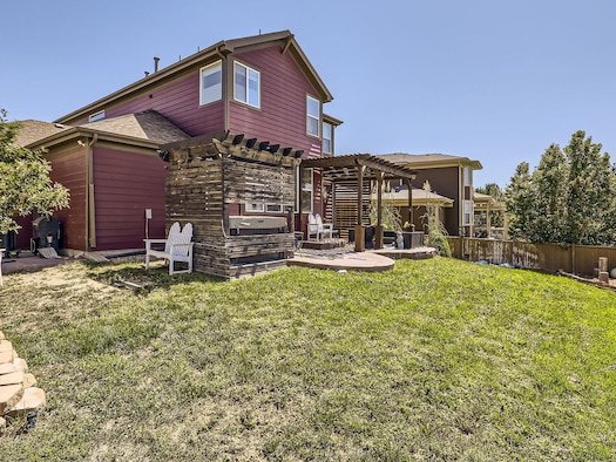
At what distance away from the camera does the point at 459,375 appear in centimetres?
333

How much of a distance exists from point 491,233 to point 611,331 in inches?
737

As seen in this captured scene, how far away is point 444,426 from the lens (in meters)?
2.65

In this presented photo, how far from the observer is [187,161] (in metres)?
7.22

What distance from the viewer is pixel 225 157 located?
6558 mm

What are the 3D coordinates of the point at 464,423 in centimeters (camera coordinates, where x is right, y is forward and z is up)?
(125, 268, -153)

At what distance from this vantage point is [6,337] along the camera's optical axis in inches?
156

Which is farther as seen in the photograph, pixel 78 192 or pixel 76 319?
pixel 78 192

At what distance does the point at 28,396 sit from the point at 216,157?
4.86 metres

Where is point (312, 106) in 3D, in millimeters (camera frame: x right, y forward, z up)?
(210, 13085, 5063)

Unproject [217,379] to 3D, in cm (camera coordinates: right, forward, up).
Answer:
(-82, 314, -134)

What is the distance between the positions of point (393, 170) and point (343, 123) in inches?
204

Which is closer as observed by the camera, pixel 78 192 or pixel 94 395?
pixel 94 395

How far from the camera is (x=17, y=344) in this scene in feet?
12.3

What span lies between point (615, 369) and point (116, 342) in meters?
5.66

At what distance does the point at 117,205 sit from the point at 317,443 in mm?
8947

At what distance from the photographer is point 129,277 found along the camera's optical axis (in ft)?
21.5

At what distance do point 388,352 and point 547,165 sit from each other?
14.4 metres

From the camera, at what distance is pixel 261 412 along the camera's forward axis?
2.75 m

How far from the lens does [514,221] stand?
1491cm

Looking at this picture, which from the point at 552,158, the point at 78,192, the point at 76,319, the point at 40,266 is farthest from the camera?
the point at 552,158

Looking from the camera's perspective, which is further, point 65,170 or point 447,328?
point 65,170

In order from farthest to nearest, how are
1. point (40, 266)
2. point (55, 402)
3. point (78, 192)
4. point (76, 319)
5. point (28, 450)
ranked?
point (78, 192)
point (40, 266)
point (76, 319)
point (55, 402)
point (28, 450)
